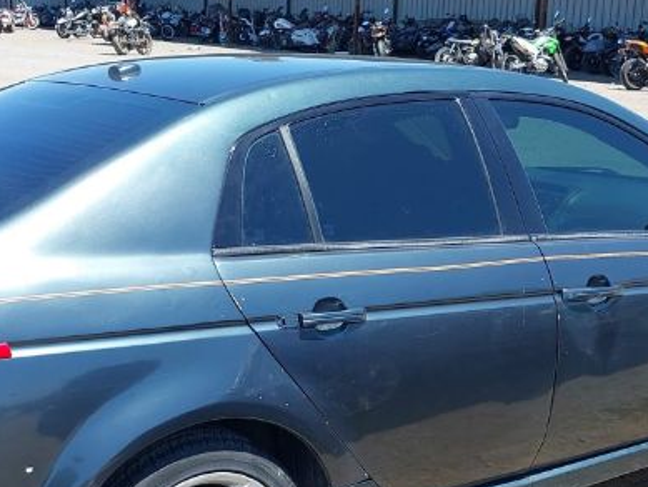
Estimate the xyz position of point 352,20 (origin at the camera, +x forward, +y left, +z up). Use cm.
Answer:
(3649, -92, 726)

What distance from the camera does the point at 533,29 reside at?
2871cm

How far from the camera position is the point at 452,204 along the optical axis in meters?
3.30

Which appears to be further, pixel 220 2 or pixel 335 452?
pixel 220 2

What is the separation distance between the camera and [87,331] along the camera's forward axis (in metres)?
2.52

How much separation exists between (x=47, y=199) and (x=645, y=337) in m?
2.03

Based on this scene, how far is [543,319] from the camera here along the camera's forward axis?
333cm

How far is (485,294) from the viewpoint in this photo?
10.6 ft

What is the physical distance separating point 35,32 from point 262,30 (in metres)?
12.3

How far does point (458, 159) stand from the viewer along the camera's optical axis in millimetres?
3385

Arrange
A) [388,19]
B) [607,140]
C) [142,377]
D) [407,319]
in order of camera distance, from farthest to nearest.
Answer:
[388,19], [607,140], [407,319], [142,377]

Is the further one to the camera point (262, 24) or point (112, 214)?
point (262, 24)

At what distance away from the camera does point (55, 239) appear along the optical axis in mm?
2595

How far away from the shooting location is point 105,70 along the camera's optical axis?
12.0 ft

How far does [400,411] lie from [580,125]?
1.32m

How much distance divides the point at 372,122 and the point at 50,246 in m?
1.11

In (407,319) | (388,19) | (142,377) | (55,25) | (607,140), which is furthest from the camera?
(55,25)

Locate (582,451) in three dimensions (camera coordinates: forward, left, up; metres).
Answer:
(3.59, -0.86, -0.69)

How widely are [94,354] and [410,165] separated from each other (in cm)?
120

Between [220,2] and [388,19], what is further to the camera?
[220,2]

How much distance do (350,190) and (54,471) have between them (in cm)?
116

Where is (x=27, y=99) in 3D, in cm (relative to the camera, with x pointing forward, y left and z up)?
(358, 97, 47)

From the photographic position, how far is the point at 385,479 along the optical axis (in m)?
3.07
